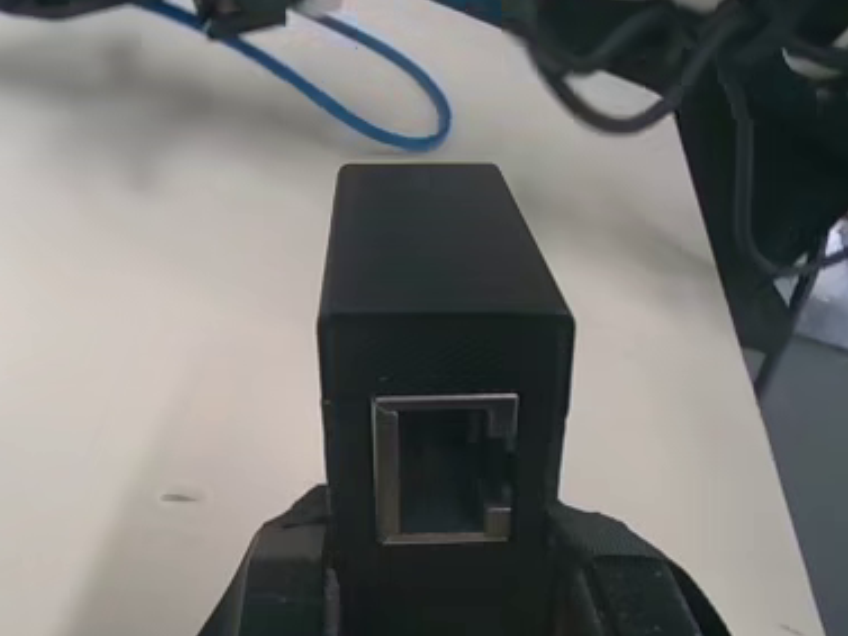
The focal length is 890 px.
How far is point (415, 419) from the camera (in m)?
0.08
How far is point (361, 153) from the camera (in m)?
0.35
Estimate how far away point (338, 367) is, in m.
0.08
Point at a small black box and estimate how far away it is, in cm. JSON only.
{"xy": [444, 324], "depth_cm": 7.5}
